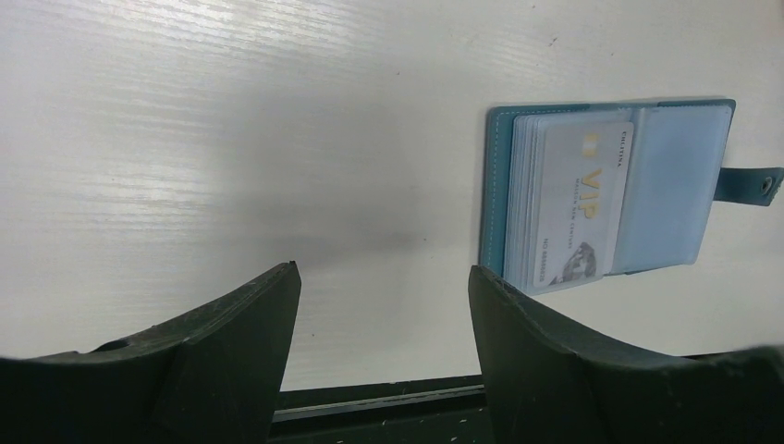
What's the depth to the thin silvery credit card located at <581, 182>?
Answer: Depth: 20.6 cm.
